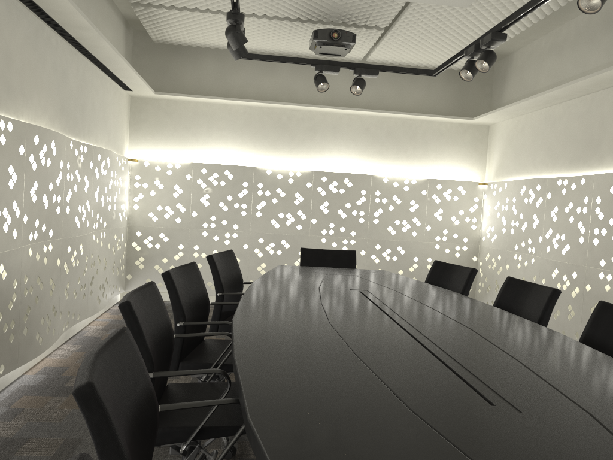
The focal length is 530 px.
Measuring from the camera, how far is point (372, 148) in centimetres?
551

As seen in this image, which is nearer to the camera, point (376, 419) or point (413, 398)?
point (376, 419)

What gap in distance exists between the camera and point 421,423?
106 centimetres

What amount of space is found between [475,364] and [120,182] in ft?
13.3

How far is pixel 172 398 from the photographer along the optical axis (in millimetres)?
1843

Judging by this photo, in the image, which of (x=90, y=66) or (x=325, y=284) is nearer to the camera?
(x=325, y=284)

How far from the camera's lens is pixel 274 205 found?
17.4ft

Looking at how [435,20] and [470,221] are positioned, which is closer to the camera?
[435,20]

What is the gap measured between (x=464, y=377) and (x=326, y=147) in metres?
4.27

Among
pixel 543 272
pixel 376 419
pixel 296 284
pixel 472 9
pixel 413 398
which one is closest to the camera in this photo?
pixel 376 419

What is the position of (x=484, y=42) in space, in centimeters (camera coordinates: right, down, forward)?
(99, -104, 294)

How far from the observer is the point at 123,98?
496cm

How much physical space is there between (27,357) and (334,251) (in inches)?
81.8

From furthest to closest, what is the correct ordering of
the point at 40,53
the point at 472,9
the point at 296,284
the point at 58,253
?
the point at 472,9
the point at 58,253
the point at 40,53
the point at 296,284

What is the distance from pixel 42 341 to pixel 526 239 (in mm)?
3825

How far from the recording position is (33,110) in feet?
9.84

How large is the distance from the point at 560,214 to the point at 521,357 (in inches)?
114

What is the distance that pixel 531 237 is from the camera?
4.55 metres

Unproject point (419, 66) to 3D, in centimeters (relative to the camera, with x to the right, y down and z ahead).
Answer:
(118, -169, 551)

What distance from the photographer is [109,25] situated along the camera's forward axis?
4.38m

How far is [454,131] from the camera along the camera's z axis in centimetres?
559

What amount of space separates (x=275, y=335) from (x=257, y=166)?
12.7 feet

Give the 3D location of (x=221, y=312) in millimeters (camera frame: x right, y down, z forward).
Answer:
(-484, 474, 3034)
